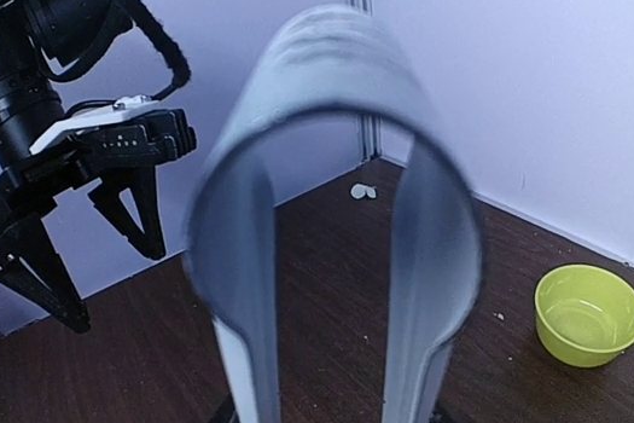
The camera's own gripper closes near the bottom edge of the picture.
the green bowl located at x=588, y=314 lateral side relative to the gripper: Right.
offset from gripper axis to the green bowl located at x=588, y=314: Right: 26.6 centimeters, down: 16.9 centimeters.
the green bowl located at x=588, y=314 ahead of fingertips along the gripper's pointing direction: 20.3 centimeters.
